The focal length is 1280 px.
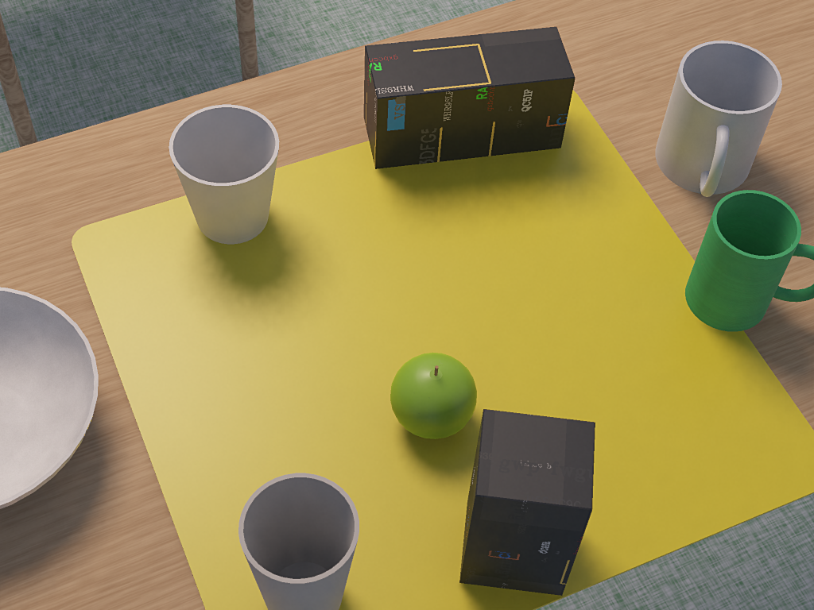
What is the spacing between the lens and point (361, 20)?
7.574 feet

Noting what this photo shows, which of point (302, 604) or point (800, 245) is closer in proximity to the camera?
point (302, 604)

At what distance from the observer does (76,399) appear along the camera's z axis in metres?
0.950

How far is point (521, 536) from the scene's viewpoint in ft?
2.710

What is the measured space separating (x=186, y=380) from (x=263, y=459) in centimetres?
9.3

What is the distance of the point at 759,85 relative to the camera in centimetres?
109.5

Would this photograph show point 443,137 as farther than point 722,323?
Yes

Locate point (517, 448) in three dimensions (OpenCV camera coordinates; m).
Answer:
(0.069, 0.090, 0.807)

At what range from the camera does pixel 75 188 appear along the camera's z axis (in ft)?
3.589

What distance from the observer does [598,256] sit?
1.070m

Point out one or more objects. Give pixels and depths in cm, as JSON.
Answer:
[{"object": "cup", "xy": [300, 541], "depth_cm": 87.7}, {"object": "mug", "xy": [713, 131], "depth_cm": 105.6}]

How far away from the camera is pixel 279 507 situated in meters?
0.838

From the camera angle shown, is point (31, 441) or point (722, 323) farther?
point (722, 323)

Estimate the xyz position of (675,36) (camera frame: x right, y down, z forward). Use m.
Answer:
(0.258, -0.258, 1.231)

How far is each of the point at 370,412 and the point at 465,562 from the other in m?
0.156

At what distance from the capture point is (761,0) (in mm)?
1266

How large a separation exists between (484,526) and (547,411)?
0.181 m

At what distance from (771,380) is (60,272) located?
576 mm
